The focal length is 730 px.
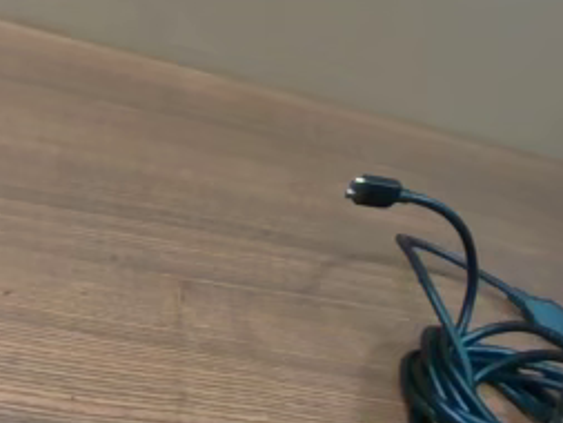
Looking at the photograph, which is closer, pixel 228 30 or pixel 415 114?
pixel 228 30

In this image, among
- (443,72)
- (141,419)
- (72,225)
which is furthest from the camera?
(443,72)

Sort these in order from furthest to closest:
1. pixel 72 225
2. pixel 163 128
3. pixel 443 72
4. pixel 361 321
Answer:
1. pixel 443 72
2. pixel 163 128
3. pixel 361 321
4. pixel 72 225

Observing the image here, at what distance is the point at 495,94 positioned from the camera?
692mm

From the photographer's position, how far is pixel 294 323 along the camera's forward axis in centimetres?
39.6

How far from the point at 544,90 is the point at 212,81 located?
0.317m

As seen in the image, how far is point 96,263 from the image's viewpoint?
37.7 cm

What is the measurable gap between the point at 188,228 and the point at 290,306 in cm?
7.7

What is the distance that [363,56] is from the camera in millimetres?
647

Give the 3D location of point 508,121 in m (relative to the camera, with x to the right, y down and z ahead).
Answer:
(0.216, -0.088, 0.711)

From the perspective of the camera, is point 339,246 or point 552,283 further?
point 552,283

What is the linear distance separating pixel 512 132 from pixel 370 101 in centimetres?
15.1

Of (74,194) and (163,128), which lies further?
(163,128)

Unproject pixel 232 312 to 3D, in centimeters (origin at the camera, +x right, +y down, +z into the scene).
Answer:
(-2.7, 5.3, 38.6)

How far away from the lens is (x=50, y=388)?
0.303 metres

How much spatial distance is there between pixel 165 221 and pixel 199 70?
0.236 m

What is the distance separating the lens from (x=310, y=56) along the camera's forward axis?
63.8 centimetres

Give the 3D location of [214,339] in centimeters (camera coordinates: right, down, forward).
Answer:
(-3.4, 6.3, 36.4)

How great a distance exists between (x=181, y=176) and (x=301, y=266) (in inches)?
3.93

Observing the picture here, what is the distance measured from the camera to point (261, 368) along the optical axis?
1.184ft

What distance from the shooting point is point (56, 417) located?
0.964 feet

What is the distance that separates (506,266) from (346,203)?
12.3cm

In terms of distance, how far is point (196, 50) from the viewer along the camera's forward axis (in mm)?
618
